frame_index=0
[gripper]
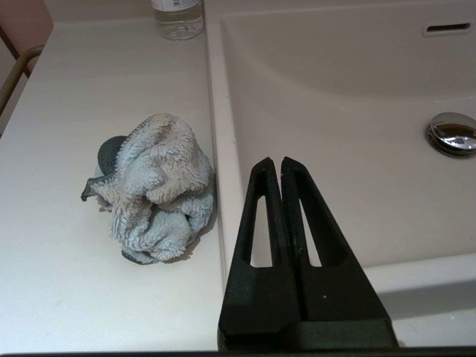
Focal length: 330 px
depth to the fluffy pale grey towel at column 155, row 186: 8 inches.
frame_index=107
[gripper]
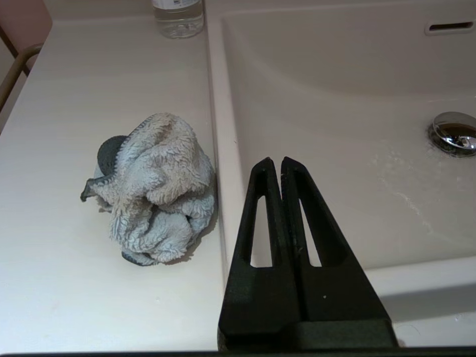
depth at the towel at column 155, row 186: 8 inches.
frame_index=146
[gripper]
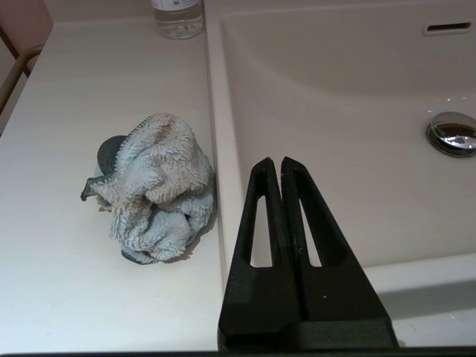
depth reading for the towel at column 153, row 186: 8 inches.
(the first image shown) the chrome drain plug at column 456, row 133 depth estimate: 14 inches.
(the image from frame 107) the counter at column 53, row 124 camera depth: 15 inches.
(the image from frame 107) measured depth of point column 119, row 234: 8 inches.
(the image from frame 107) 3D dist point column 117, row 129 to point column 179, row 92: 4 inches.
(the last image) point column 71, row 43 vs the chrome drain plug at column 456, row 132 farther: Point column 71, row 43.
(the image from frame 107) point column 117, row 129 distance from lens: 14 inches.
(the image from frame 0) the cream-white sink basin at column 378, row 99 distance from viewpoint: 16 inches.
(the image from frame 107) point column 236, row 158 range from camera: 9 inches.
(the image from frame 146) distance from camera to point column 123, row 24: 21 inches.
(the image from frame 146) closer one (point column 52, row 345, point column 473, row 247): Point column 52, row 345.
